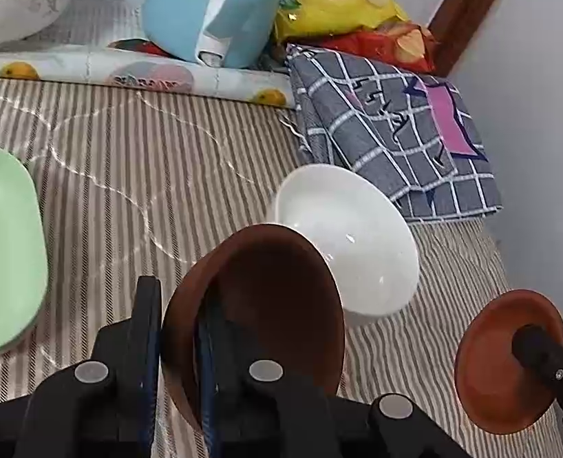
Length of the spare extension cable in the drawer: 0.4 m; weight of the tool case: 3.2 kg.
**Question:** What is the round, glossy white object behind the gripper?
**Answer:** A white bowl

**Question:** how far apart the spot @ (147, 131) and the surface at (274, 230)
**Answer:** Somewhere around 9.9 inches.

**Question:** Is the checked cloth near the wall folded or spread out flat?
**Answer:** The checked cloth is folded.

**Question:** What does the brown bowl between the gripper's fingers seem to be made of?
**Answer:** Clay or terracotta

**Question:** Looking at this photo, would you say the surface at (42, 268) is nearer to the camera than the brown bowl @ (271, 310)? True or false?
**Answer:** false

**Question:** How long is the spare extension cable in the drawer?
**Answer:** The spare extension cable is 0.4 m long.

